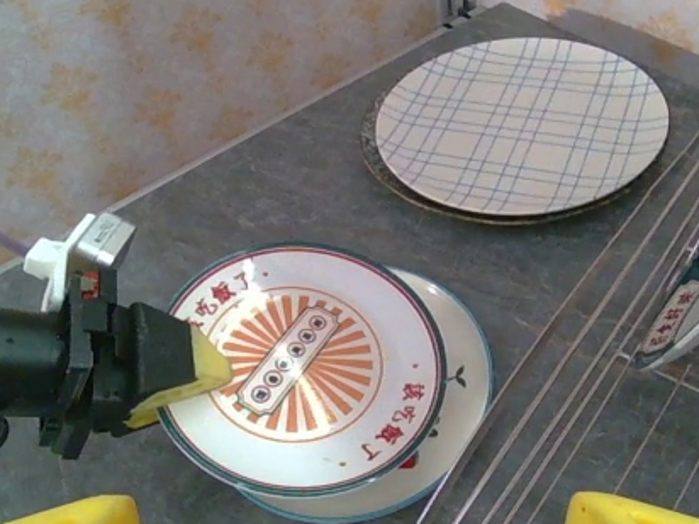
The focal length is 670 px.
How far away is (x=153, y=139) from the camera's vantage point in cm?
72.6

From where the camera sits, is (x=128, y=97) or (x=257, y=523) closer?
(x=257, y=523)

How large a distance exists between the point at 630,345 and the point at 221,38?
1.669 feet

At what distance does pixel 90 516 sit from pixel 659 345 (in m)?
0.414

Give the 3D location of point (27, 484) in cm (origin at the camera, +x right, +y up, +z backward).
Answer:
(-23.1, -16.0, -47.1)

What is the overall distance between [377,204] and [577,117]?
194 millimetres

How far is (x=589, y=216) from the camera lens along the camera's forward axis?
54.6cm

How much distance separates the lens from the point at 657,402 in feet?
1.403

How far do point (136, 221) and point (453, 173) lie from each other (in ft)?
1.009

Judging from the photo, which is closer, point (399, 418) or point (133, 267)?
point (399, 418)

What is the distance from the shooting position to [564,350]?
46.7 centimetres

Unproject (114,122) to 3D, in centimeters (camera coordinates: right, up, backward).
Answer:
(-24.4, 14.4, -69.0)

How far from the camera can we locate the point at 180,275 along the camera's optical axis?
0.585 m

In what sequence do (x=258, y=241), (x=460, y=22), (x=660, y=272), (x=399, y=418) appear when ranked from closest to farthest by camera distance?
(x=399, y=418), (x=660, y=272), (x=258, y=241), (x=460, y=22)

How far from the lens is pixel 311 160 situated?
66.0 cm

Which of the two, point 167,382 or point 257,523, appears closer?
point 167,382

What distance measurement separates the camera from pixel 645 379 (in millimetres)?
440

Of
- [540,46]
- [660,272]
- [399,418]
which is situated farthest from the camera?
[540,46]

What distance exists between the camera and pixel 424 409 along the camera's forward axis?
0.393 metres

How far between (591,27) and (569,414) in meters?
0.459

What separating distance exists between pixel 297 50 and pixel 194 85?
0.426 ft

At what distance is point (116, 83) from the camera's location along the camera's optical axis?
2.195 feet

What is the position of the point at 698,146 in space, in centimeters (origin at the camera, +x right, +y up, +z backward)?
(30.5, 10.1, -57.8)
